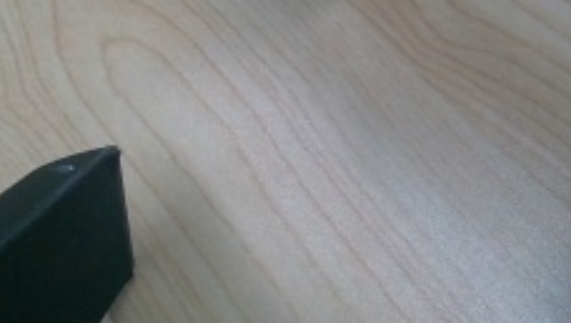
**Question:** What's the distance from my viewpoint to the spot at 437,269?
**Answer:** 9 cm.

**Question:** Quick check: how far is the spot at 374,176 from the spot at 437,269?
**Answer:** 2 cm.

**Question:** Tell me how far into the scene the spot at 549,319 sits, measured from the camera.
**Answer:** 9 cm.

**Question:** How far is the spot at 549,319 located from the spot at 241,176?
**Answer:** 6 cm.

